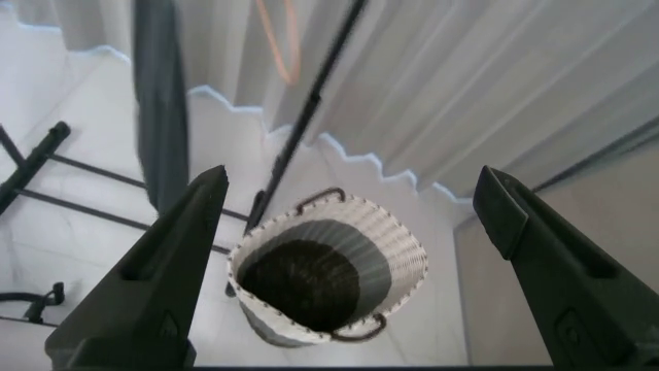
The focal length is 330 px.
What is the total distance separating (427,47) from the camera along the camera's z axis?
1.11m

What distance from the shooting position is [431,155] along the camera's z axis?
151.2 centimetres

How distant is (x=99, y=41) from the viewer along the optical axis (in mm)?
1305

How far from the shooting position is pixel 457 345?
130.9cm

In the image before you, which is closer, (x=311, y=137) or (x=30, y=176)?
(x=30, y=176)

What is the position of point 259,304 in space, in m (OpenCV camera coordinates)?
(-0.144, 0.250, 0.687)

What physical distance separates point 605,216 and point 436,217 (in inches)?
26.51

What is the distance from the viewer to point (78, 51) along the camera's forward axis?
50.75 inches

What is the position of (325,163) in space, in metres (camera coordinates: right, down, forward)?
(-0.015, -0.095, 1.516)

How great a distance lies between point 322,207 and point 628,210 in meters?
0.94

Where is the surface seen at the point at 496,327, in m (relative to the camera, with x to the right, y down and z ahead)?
(0.637, 0.545, 1.250)

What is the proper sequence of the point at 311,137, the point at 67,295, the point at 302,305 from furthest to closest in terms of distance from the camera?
the point at 311,137 → the point at 302,305 → the point at 67,295

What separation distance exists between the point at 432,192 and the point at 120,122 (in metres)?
1.41

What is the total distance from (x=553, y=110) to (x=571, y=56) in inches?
8.51

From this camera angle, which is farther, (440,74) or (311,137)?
(311,137)

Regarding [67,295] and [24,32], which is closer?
[67,295]

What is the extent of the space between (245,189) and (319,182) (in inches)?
12.82

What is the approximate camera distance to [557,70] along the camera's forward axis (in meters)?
1.11

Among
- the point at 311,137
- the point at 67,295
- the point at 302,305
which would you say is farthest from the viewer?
the point at 311,137

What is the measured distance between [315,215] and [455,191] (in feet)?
3.39

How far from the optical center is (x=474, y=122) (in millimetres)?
1323

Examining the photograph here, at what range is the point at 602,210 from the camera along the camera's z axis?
3.510 feet

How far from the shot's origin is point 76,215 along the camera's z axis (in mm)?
1014
